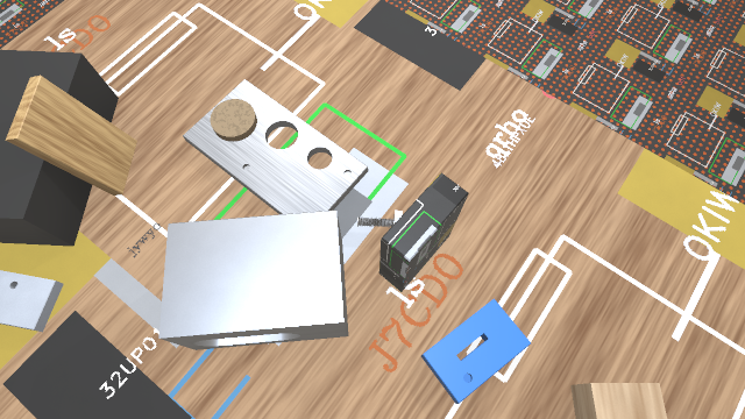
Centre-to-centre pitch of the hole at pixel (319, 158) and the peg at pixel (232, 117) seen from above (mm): 78 mm
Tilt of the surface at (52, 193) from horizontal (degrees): 90°
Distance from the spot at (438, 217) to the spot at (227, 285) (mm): 132 mm
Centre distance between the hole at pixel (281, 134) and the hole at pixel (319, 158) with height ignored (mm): 38 mm
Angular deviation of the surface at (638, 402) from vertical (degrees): 90°
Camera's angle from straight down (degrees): 22°
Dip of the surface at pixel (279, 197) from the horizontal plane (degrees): 0°
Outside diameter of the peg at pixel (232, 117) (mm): 36 mm
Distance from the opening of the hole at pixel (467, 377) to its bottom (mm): 4 mm
